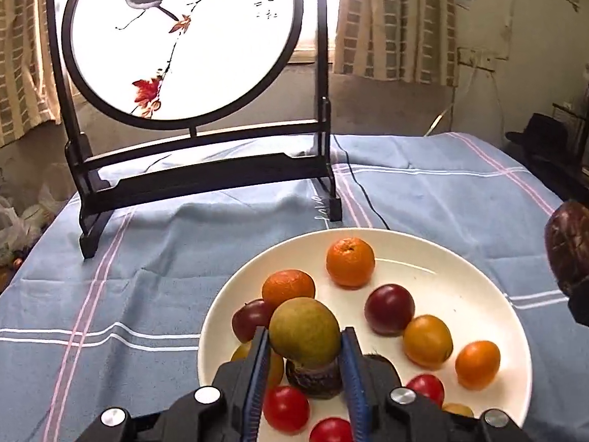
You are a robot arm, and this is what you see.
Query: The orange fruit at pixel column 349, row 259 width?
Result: approximately 44 mm
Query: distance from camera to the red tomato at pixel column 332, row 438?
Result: approximately 159 mm
